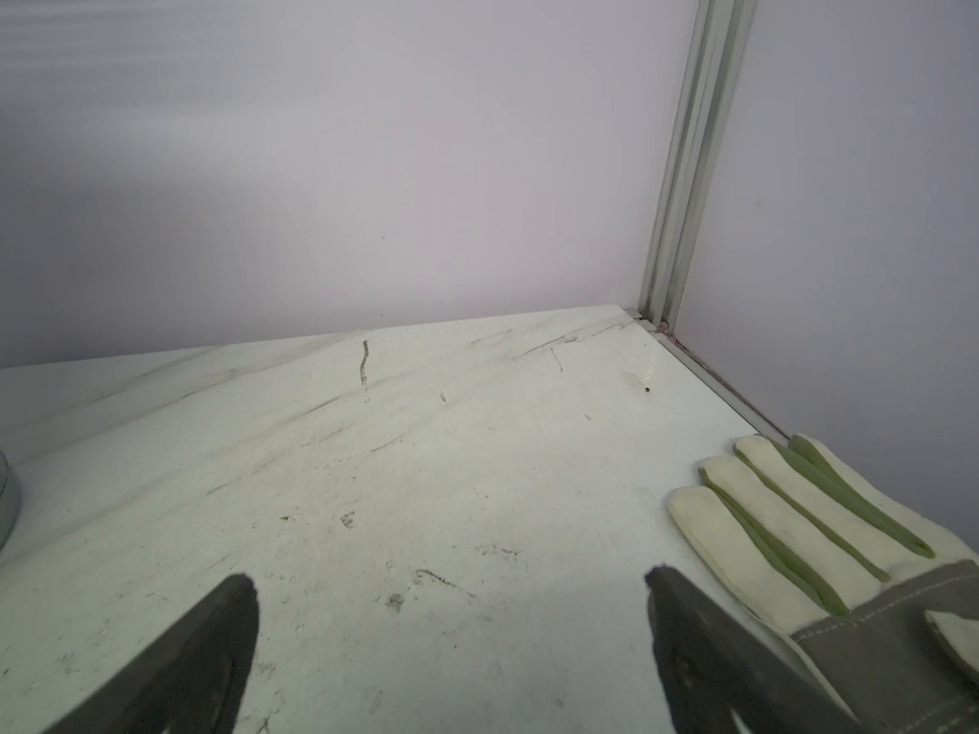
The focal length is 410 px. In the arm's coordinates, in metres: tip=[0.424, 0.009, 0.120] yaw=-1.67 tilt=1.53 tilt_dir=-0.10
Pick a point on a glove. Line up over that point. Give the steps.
Glove: at (770, 540)
Where the gripper would land: below the picture
Error right in the picture ≈ 0.162 m
Error up in the picture ≈ 0.079 m
Picture right, in the arm's axes = (cos(yaw), sin(yaw)) = (cos(-1.67), sin(-1.67)) = (-0.099, -0.995)
Picture up, in the arm's axes = (-sin(yaw), cos(yaw)) = (0.995, -0.099)
Move = error right × picture right + error up × picture up = 0.162 × (-0.099, -0.995) + 0.079 × (0.995, -0.099) = (0.063, -0.169) m
New position = tip + move = (0.424, 0.009) + (0.063, -0.169) = (0.487, -0.160) m
Distance to move = √(0.063² + (-0.169)²) = 0.180 m
Lined up already (within 0.02 m)? 0.180 ≥ 0.02, so no
